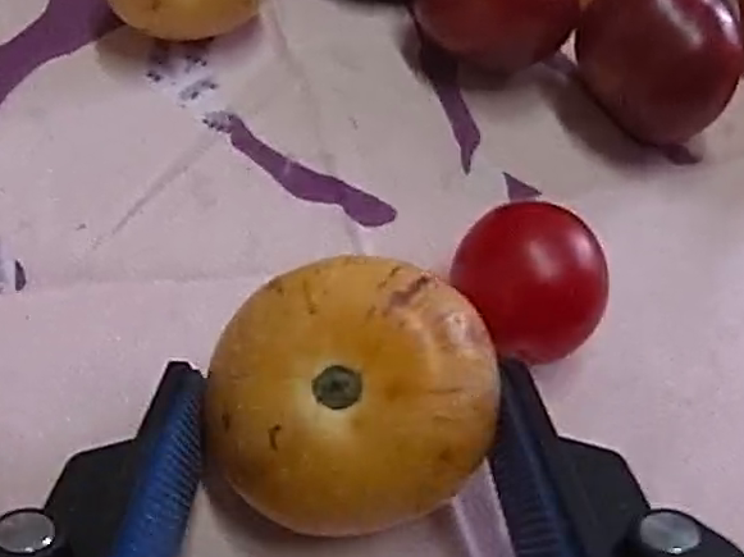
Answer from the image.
**Question:** As the camera sees it, on which side, left or right, is the small red tomato seen at (528, 263) free to be touched without a sideways swipe also catching the yellow-orange round fruit seen at (350, 384)?
**Answer:** right

**Question:** Turning the image 90 degrees clockwise, in which half would the small red tomato seen at (528, 263) land, bottom or top?
**Answer:** bottom

**Question:** If the items were listed from top to bottom as they appear in the image, would the small red tomato seen at (528, 263) come before the yellow-orange round fruit seen at (350, 384)?
**Answer:** yes

